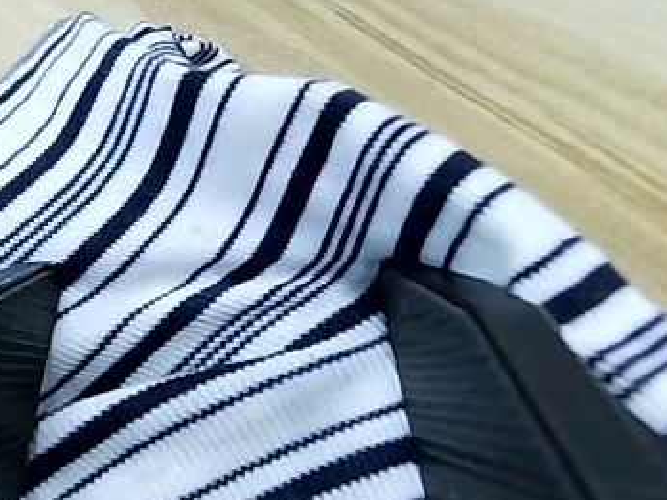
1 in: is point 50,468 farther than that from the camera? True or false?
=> True.
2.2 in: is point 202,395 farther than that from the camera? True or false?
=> True.
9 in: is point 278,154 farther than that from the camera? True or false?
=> False.
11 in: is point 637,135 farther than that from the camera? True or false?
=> False.
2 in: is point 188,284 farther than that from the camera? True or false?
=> True.
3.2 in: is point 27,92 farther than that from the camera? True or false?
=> True.
